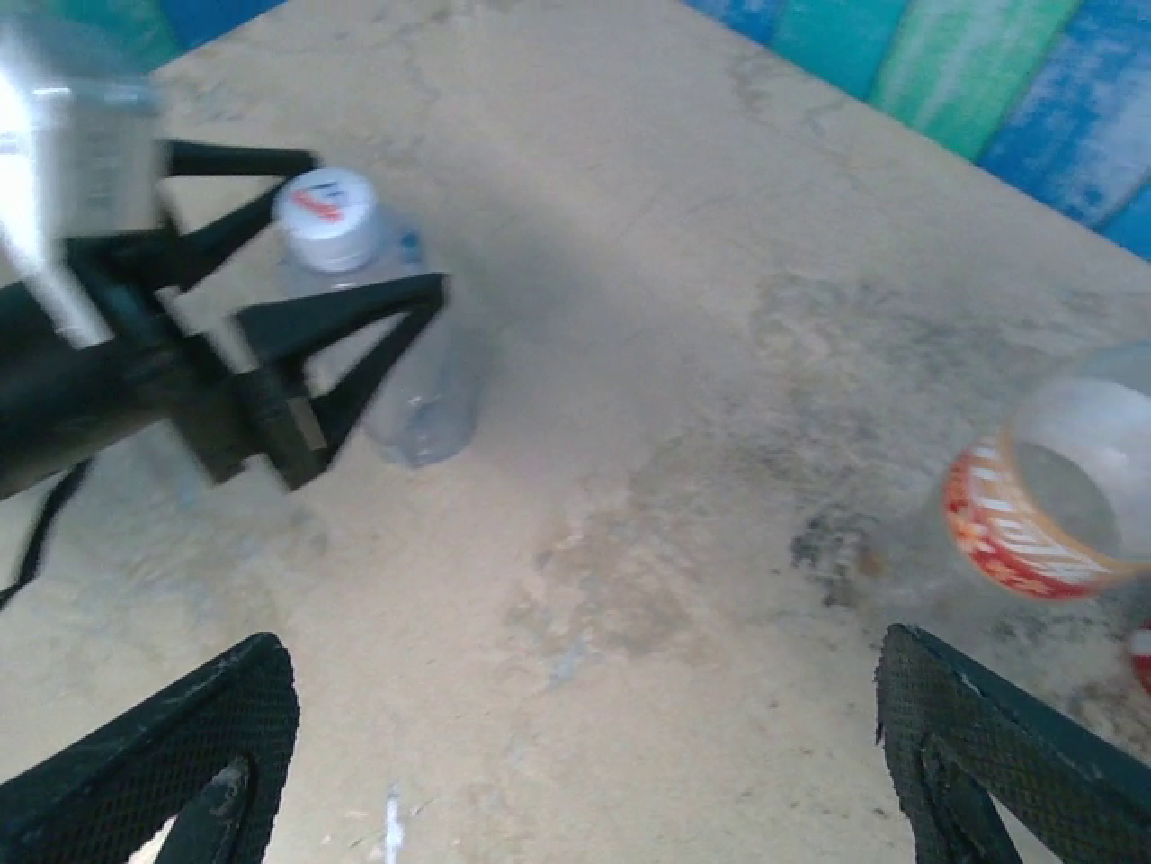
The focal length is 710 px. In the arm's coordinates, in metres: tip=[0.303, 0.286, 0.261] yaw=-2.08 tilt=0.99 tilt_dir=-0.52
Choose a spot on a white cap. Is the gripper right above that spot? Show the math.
White cap: at (330, 215)
Going straight down, the gripper lands at: (579, 770)
Offset right in the image ~ -0.084 m
Offset up in the image ~ 0.156 m
Image right, in the arm's axes = (cos(yaw), sin(yaw)) = (cos(-2.08), sin(-2.08)) = (-0.487, -0.873)
Image up, in the arm's axes = (-sin(yaw), cos(yaw)) = (0.873, -0.487)
Move = offset right * image right + offset up * image up = -0.084 * (-0.487, -0.873) + 0.156 * (0.873, -0.487) = (0.177, -0.003) m
Goal = tip + move = (0.303, 0.286) + (0.177, -0.003) = (0.480, 0.283) m
Distance to move = sqrt(0.177**2 + (-0.003)**2) = 0.177 m
Lined up (within 0.02 m)? 0.177 >= 0.02, so no
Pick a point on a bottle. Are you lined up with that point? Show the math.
Bottle: at (1036, 513)
Going straight down, the gripper lands at: (579, 770)
Offset right in the image ~ 0.136 m
Offset up in the image ~ 0.061 m
Image right, in the arm's axes = (cos(yaw), sin(yaw)) = (cos(-2.08), sin(-2.08)) = (-0.487, -0.873)
Image up, in the arm's axes = (-sin(yaw), cos(yaw)) = (0.873, -0.487)
Move = offset right * image right + offset up * image up = 0.136 * (-0.487, -0.873) + 0.061 * (0.873, -0.487) = (-0.013, -0.148) m
Goal = tip + move = (0.303, 0.286) + (-0.013, -0.148) = (0.290, 0.138) m
Distance to move = sqrt((-0.013)**2 + (-0.148)**2) = 0.149 m
Lined up (within 0.02 m)? 0.149 >= 0.02, so no
